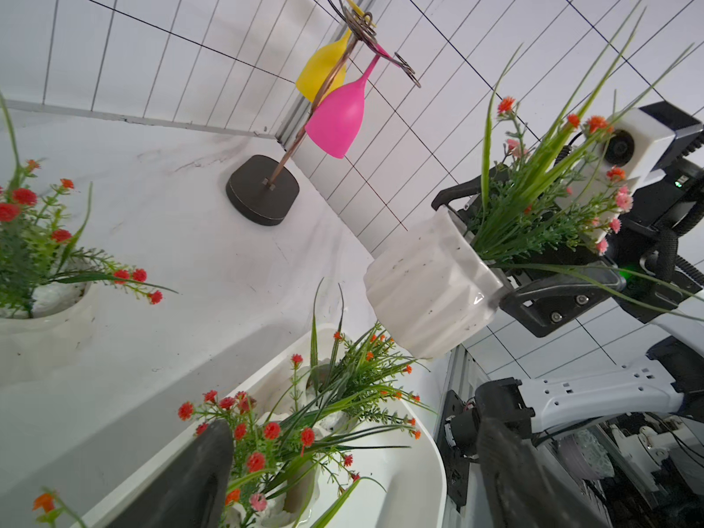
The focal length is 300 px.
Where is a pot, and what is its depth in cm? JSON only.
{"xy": [435, 292], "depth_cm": 20.3}
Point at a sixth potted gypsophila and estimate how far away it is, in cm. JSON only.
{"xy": [7, 273], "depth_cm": 16.0}
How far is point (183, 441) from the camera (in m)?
0.22
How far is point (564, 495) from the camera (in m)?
0.06
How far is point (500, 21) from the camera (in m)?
0.62
